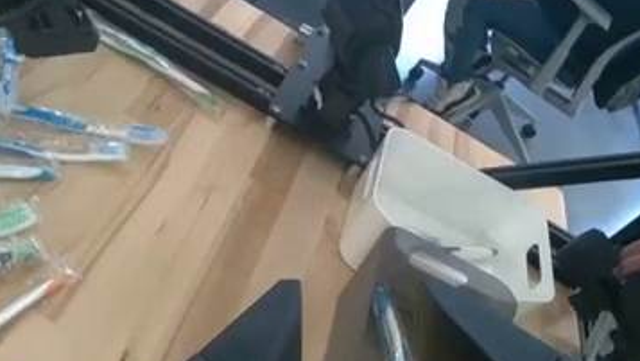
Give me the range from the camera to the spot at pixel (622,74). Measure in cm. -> 210.8 centimeters
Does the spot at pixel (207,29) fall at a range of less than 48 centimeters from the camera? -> no
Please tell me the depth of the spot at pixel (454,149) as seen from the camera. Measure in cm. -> 77.9 centimeters
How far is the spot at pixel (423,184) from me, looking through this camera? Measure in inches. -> 24.1 inches
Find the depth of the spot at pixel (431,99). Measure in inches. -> 97.7 inches
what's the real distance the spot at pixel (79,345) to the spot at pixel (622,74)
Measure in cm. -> 218.9 centimeters
